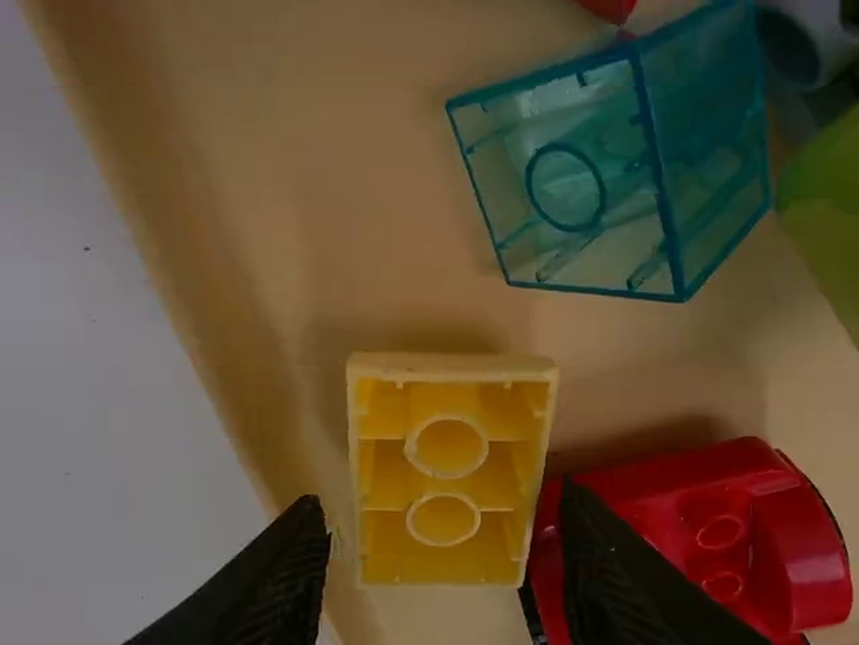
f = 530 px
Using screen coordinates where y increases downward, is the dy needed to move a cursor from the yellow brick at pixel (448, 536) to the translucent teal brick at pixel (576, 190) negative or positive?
negative
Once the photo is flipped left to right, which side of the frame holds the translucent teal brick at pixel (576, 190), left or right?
left
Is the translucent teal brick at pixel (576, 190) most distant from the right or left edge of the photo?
left
